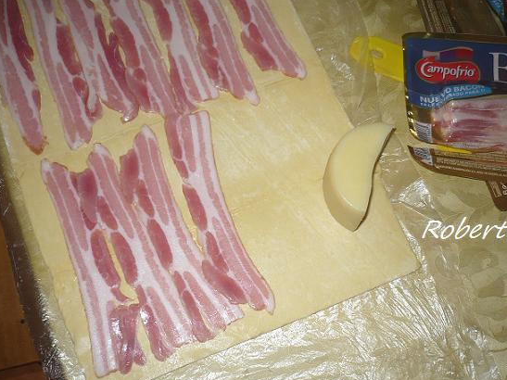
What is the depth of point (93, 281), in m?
0.554
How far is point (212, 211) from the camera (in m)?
0.593
